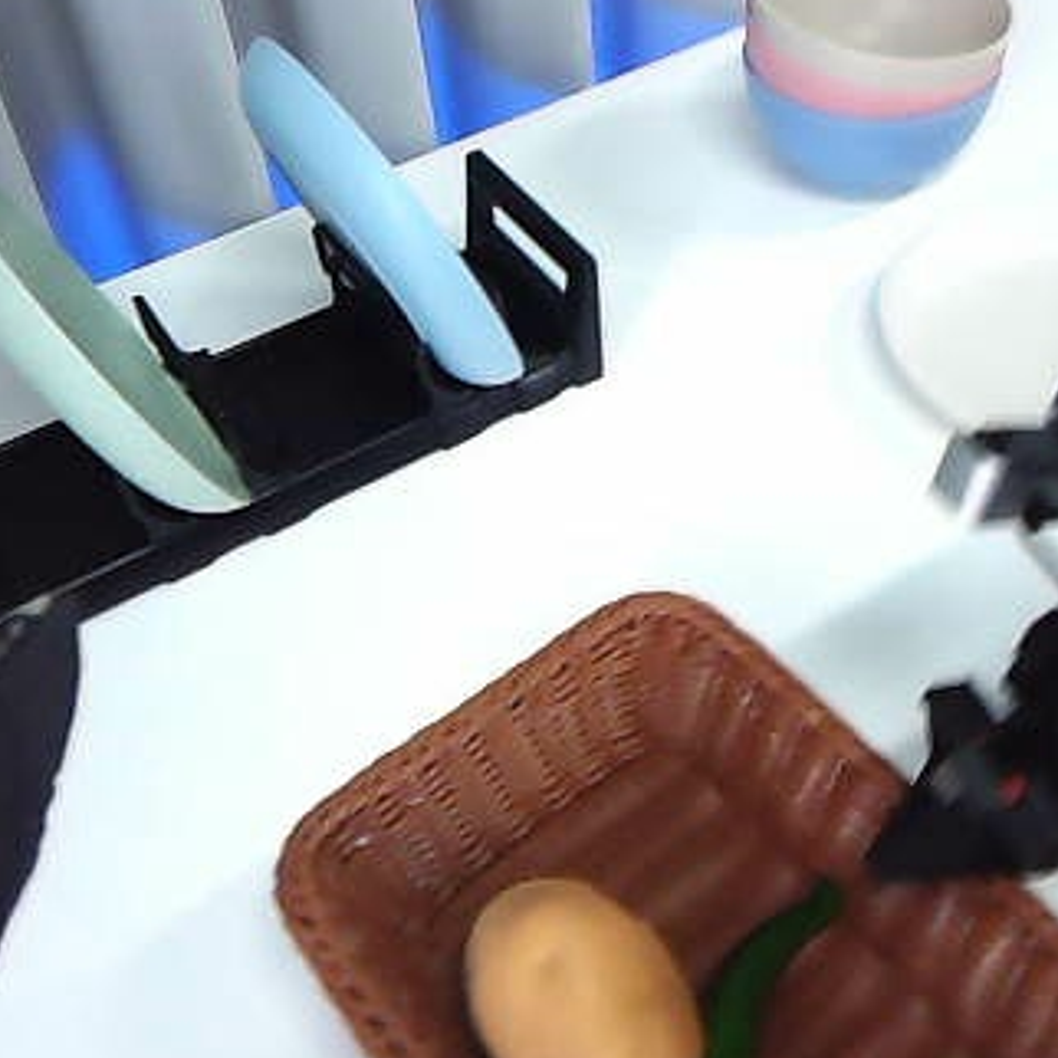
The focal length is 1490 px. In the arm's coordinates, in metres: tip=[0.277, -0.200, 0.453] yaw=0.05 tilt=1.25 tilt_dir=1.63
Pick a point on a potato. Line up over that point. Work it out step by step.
Potato: at (583, 1010)
Where the gripper would land: below the picture
Offset right in the picture ~ -0.017 m
Offset up in the picture ~ 0.142 m
Picture right, in the arm's axes = (cos(yaw), sin(yaw)) = (cos(0.05), sin(0.05)) = (0.999, 0.050)
Picture up, in the arm's axes = (-sin(yaw), cos(yaw)) = (-0.050, 0.999)
Move = offset right * picture right + offset up * picture up = -0.017 * (0.999, 0.050) + 0.142 * (-0.050, 0.999) = (-0.024, 0.141) m
New position = tip + move = (0.277, -0.200) + (-0.024, 0.141) = (0.253, -0.059) m
Distance to move = sqrt((-0.024)**2 + 0.141**2) = 0.143 m
Lined up before moving (within 0.02 m)? 0.143 >= 0.02, so no
